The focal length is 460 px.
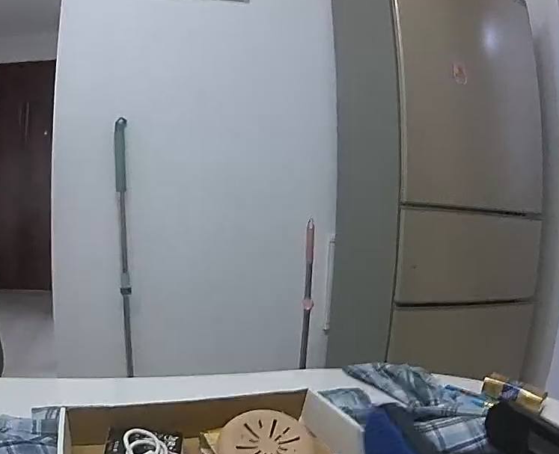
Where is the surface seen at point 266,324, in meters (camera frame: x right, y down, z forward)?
(-0.040, 0.335, 1.574)

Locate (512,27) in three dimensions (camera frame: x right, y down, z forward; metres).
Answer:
(0.746, -0.611, 1.189)

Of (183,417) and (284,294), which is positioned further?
(284,294)

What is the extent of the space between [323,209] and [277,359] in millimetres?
549

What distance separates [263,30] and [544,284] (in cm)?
132.1

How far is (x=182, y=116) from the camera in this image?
4.787 ft

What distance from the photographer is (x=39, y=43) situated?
140.65 inches

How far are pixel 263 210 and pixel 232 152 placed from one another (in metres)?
0.22

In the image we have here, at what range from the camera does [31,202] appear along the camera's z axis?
364.6 cm

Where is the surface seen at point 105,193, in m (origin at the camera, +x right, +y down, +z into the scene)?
(-0.556, -0.115, 1.405)

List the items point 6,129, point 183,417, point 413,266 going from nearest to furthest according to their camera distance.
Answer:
point 183,417 < point 413,266 < point 6,129

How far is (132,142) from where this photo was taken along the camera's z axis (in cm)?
142.1

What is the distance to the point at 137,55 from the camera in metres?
1.41

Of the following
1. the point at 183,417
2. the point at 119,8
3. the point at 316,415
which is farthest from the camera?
the point at 119,8

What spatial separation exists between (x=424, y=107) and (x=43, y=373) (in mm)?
2333

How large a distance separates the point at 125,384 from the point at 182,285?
0.98 m

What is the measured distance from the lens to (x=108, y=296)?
1421mm

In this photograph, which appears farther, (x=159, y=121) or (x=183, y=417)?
(x=159, y=121)

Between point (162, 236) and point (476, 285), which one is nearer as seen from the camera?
point (476, 285)

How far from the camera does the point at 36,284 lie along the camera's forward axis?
3.70 m

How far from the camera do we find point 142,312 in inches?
57.25

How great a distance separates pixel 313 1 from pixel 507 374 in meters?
1.40

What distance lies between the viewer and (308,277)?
1275 mm
